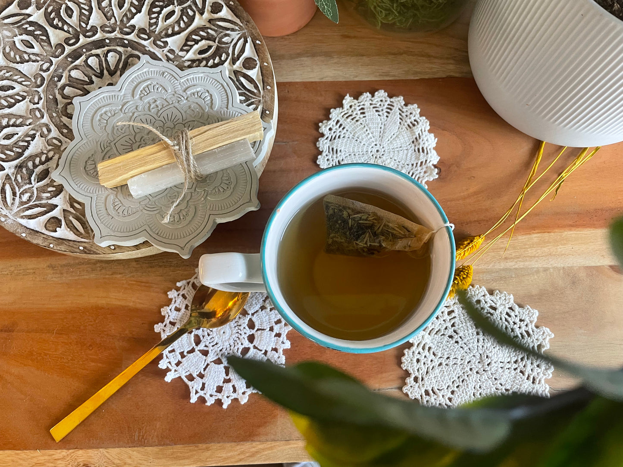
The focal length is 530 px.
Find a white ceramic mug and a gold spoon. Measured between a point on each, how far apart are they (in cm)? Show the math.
White ceramic mug: at (303, 197), depth ~ 28.3 cm
Gold spoon: at (199, 317), depth ~ 32.1 cm
Offset in the image plane ~ 9.5 cm
Depth offset = 32.1 - 28.3 = 3.8 cm
Distance = sqrt(offset in the image plane**2 + depth offset**2) = sqrt(9.5**2 + 3.8**2) = 10.2 cm
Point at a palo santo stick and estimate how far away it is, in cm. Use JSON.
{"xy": [166, 154], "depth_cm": 30.7}
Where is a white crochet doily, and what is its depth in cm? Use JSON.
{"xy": [476, 354], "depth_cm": 32.1}
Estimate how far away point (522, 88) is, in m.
0.30
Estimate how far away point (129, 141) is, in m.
0.32
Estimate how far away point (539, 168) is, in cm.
34.6
